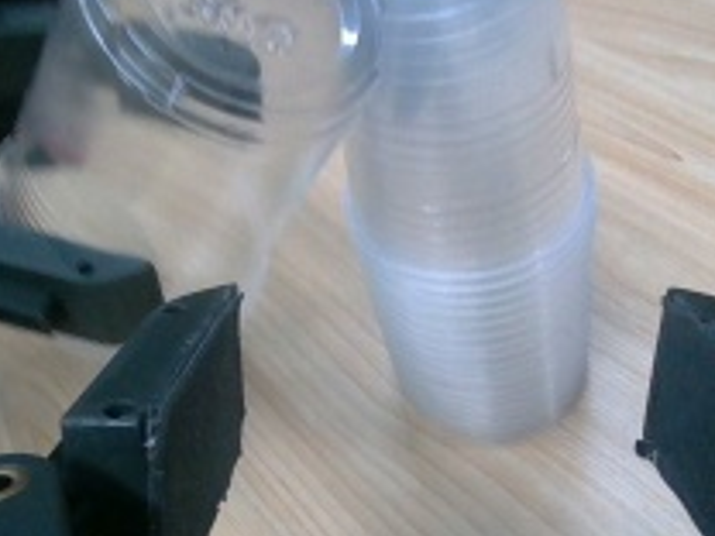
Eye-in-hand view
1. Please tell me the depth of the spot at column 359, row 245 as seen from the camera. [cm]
The depth is 21.4 cm.
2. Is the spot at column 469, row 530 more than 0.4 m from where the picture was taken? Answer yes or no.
No.
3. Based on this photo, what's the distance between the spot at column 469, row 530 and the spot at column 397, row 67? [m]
Roughly 0.154 m.
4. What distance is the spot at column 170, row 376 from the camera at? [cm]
About 7.6 cm.
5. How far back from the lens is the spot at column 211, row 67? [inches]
5.0 in, roughly.
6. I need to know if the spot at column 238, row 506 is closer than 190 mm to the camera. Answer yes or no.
No.
